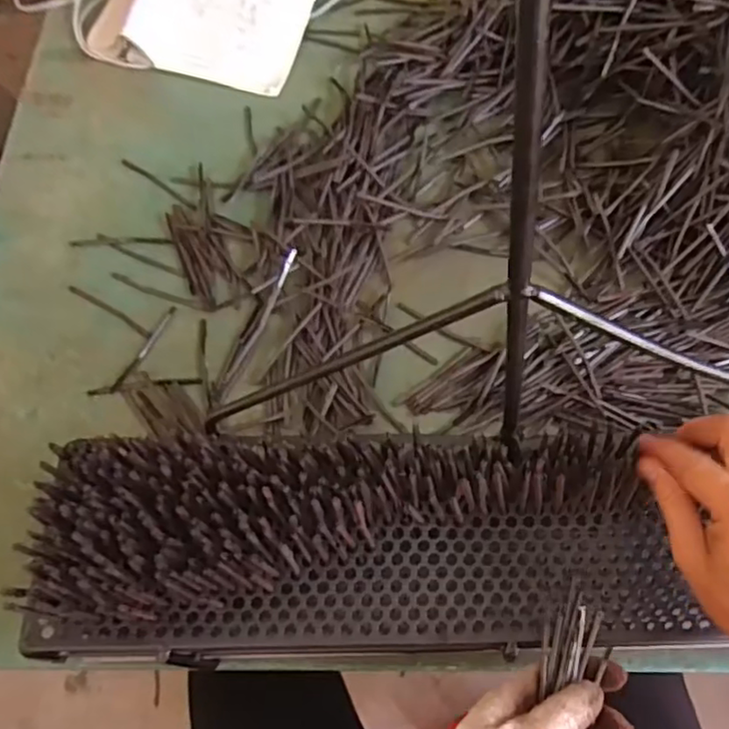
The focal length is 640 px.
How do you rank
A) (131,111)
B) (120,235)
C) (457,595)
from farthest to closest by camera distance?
(131,111), (120,235), (457,595)

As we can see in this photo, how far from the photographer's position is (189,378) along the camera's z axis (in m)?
0.60

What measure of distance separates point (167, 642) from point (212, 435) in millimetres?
140

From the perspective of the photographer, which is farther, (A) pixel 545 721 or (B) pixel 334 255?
(B) pixel 334 255

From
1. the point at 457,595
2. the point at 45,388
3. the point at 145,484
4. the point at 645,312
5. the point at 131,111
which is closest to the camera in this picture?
the point at 457,595

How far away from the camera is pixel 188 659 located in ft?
1.38

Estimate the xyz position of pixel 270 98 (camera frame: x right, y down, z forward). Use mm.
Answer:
(-86, -265, 754)

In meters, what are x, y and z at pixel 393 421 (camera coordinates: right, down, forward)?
(0.027, 0.051, 0.536)

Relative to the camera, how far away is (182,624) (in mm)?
409

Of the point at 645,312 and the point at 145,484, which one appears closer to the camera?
the point at 145,484

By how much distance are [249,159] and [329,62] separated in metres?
0.14

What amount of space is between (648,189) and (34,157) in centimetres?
59.9

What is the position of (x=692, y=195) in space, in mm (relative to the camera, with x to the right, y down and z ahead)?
(289, -146, 550)

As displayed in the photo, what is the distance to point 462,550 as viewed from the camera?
0.40 metres

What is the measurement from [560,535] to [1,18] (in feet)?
4.75

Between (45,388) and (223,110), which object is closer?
(45,388)

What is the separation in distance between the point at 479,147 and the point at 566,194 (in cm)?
10.8

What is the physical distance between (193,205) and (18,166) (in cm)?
18.0

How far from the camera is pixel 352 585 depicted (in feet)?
1.30

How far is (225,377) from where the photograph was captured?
0.59 meters

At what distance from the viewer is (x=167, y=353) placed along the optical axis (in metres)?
0.61

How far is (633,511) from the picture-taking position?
39.2 cm

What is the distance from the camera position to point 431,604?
1.249ft
